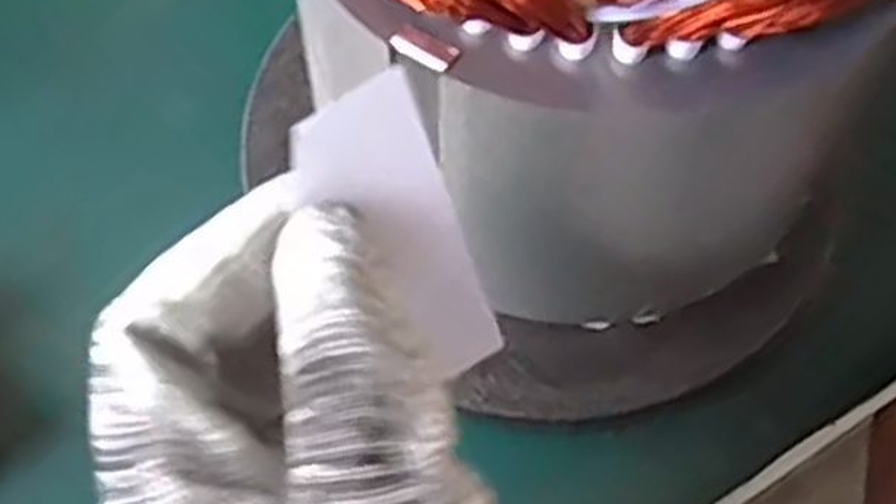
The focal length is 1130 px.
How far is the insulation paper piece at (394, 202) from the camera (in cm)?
21.1
